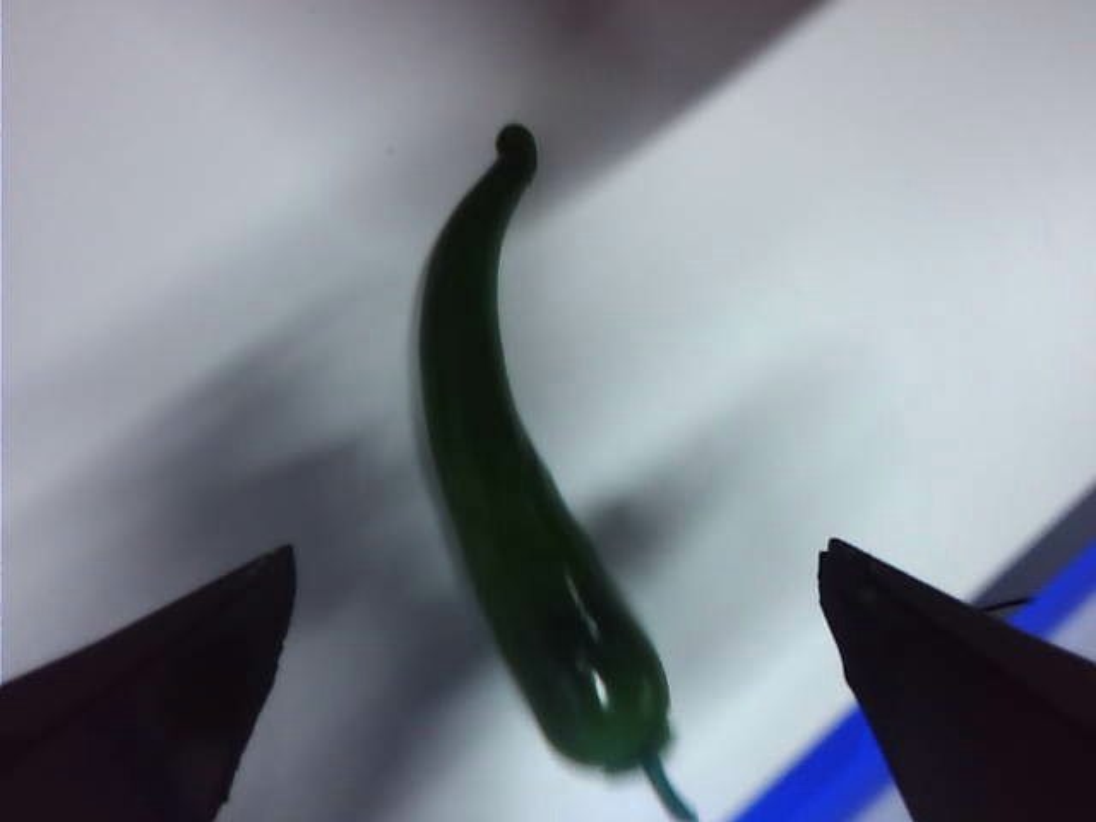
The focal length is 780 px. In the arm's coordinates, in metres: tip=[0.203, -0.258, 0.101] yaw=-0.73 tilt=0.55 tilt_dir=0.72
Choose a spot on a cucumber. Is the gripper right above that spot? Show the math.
Cucumber: pixel (516, 497)
Where the gripper would land: (547, 567)
Gap right in the image ≈ -0.007 m
Gap up in the image ≈ 0.015 m
Image right, in the arm's axes = (cos(yaw), sin(yaw)) = (cos(-0.73), sin(-0.73)) = (0.745, -0.667)
Image up, in the arm's axes = (-sin(yaw), cos(yaw)) = (0.667, 0.745)
Move = gap right × image right + gap up × image up = -0.007 × (0.745, -0.667) + 0.015 × (0.667, 0.745) = (0.005, 0.016) m
Goal = tip + move = (0.203, -0.258) + (0.005, 0.016) = (0.208, -0.242) m
Length of the move = √(0.005² + 0.016²) = 0.017 m
Lined up (within 0.02 m)? 0.017 < 0.02, so yes
